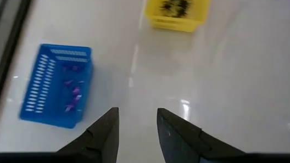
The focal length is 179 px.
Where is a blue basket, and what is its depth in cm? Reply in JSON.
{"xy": [58, 86], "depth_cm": 38.7}
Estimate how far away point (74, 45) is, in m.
0.412
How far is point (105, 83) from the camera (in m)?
0.376
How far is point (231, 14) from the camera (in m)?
0.374
